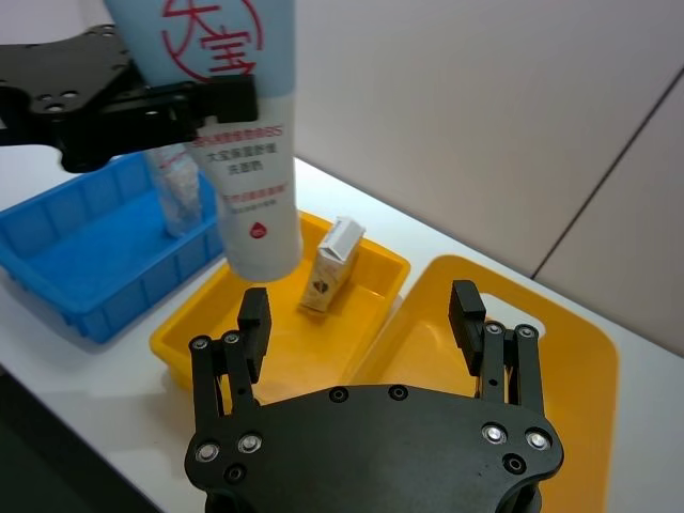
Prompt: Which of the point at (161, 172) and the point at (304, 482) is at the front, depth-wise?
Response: the point at (304, 482)

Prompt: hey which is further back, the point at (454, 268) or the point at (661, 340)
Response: the point at (661, 340)

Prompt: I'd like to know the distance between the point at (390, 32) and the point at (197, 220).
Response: ~35.0 cm

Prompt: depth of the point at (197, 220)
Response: ~54.5 cm

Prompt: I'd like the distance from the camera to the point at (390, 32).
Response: ~54.1 cm

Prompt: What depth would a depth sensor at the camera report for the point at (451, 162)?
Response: ~60.1 cm

